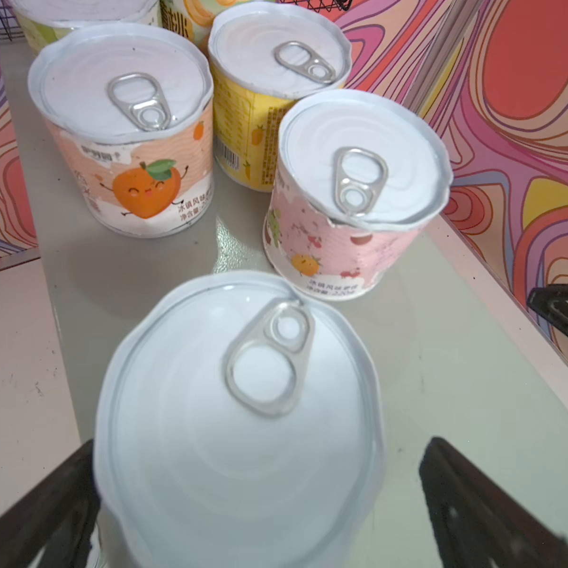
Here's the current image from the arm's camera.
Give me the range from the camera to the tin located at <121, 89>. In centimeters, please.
Roughly 13.6 centimeters.
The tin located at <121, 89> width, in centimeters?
About 7.1 centimeters across.
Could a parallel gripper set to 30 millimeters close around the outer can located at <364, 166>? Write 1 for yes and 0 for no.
0
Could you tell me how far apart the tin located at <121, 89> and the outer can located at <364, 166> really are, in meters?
Around 0.108 meters, point to point.
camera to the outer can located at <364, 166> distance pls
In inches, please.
Estimated at 5.2 inches.
